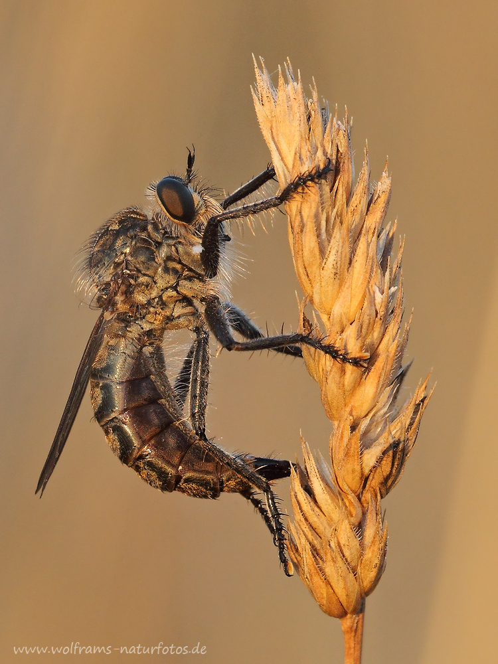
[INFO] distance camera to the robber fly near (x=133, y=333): 3 centimeters
